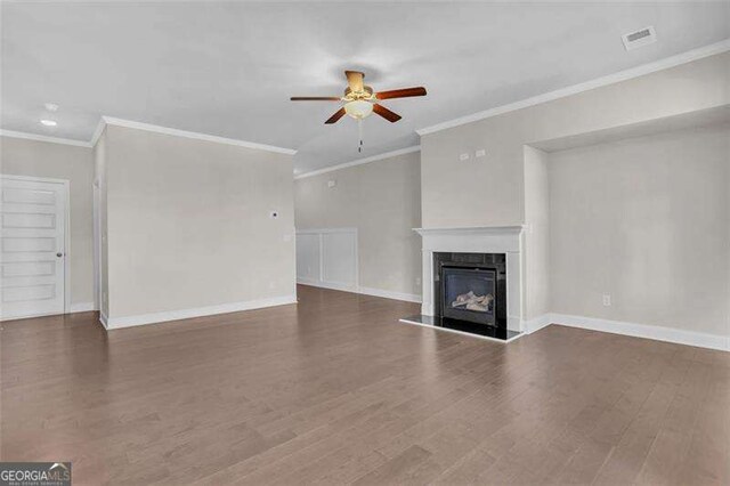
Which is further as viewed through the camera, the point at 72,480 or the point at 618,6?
the point at 618,6

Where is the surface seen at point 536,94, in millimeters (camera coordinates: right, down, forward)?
(1950, -1691, 4020)

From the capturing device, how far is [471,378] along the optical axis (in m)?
2.92

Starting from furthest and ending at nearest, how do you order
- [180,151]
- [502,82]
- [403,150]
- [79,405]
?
[403,150], [180,151], [502,82], [79,405]

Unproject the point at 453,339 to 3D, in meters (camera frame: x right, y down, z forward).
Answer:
(1.01, 1.10, 4.03)

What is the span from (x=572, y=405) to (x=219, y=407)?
2.43 m

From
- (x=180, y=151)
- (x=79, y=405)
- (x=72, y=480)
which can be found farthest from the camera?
(x=180, y=151)

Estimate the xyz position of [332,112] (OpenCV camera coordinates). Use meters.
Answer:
(-0.42, -1.70, 4.61)

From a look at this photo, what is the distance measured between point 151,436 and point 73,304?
4988 mm

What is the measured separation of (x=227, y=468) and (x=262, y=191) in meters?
4.97

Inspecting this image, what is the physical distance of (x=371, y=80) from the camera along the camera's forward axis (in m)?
3.61

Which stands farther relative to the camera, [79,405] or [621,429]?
[79,405]

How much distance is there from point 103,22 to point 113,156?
2.56 m

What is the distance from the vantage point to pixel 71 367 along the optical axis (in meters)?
3.25

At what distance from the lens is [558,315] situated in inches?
183

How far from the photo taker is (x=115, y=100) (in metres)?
4.07

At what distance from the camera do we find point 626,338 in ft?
13.0

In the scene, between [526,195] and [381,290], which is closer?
[526,195]

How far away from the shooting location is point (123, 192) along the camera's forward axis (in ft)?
15.7

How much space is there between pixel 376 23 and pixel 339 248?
571 centimetres

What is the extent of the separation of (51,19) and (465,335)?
4.70 meters

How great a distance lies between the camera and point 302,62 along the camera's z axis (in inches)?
127

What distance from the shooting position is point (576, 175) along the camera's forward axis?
448 centimetres
